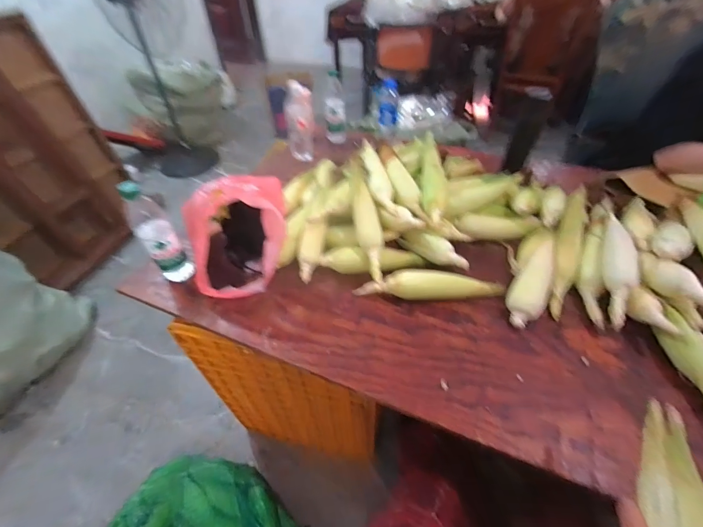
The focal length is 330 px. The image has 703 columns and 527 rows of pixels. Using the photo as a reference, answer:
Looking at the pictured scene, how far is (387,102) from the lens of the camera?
99.3 centimetres

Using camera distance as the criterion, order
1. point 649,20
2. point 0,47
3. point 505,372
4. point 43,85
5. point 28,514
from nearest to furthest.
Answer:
point 505,372 → point 28,514 → point 649,20 → point 0,47 → point 43,85

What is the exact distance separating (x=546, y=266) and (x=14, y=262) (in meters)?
1.709

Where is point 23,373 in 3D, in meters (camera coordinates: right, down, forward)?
(-1.220, 0.408, 1.224)

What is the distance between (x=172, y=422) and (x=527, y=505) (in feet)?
3.854

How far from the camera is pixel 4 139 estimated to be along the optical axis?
1.485m

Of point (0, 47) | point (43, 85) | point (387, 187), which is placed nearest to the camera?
point (387, 187)

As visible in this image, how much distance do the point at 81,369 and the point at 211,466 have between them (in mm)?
856

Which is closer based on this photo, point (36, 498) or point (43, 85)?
point (36, 498)

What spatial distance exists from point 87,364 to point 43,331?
0.716ft

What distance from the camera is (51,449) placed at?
115.0cm

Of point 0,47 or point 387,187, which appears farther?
point 0,47

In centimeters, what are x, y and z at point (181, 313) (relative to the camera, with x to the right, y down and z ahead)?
(-35.0, 10.4, 68.0)

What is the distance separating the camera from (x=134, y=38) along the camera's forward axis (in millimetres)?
1953

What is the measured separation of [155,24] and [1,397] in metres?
2.111

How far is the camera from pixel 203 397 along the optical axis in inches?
49.98

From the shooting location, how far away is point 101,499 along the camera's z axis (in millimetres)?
1058

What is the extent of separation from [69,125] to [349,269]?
193.8 cm

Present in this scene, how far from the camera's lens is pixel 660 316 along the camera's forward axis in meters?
0.583

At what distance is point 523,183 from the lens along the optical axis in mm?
812

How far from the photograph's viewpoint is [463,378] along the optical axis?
562mm

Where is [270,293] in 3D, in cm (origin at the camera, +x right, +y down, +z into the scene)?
(-17.2, 6.3, 69.8)
